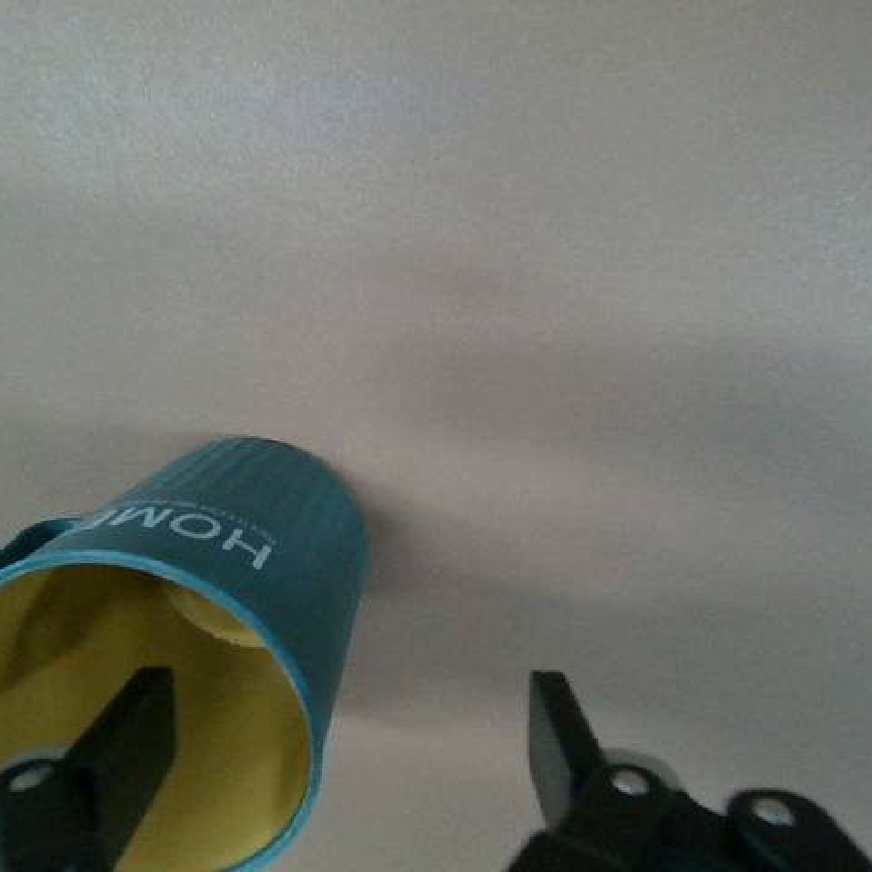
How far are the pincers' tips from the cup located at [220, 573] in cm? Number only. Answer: 4.9
